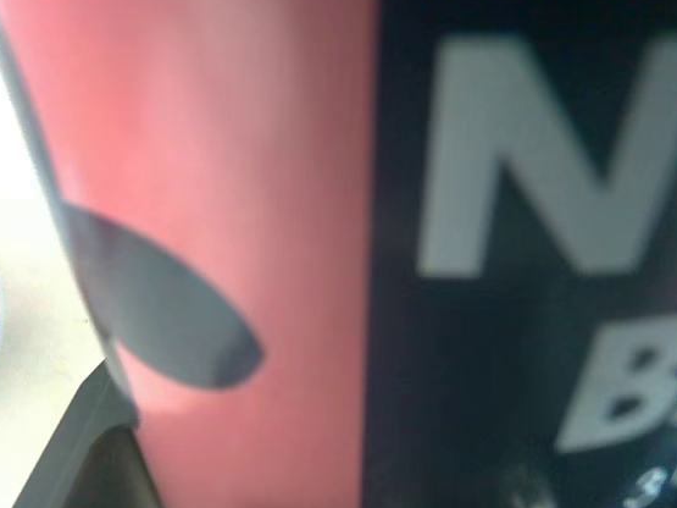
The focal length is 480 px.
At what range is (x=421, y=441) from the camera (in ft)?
0.215

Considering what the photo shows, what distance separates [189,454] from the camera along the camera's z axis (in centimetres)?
7.7

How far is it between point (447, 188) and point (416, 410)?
0.100 ft

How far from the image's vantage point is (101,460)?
73mm

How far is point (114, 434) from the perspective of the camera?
0.075 meters

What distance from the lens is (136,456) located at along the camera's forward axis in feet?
0.254

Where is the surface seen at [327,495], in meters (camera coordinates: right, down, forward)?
(-0.002, 0.039, 0.076)

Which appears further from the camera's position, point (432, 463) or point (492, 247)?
point (432, 463)

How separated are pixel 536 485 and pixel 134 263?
0.221 feet

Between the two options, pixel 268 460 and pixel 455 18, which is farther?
pixel 268 460

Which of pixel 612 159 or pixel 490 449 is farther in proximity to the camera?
pixel 490 449

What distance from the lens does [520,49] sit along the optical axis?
4.1cm

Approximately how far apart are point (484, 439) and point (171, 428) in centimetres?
4.8

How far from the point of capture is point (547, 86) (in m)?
0.042

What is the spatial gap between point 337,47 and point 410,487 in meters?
0.064

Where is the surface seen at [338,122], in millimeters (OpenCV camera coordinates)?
(0, -12, 44)

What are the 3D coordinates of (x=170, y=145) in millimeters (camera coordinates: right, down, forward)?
(-17, -11, 48)

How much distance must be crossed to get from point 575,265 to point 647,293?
10mm

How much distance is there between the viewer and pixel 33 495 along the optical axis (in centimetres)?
6.4

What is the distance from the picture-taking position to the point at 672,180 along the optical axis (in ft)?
0.153

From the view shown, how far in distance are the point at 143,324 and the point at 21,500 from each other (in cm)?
3.0
